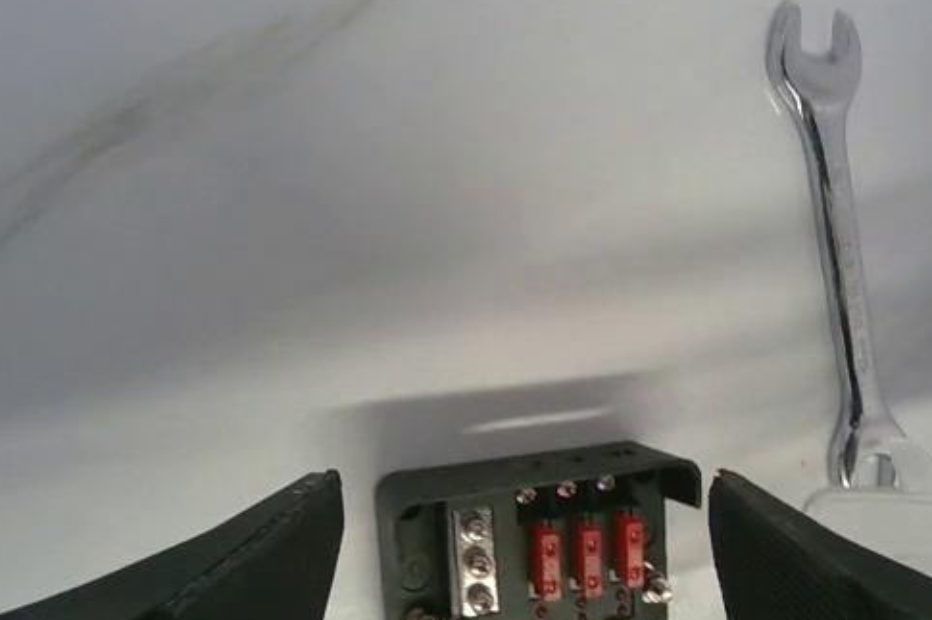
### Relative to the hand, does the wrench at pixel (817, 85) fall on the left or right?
right

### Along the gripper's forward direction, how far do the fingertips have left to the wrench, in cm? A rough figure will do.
15

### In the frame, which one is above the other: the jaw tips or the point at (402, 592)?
the jaw tips

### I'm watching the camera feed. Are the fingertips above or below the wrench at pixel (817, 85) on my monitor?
below

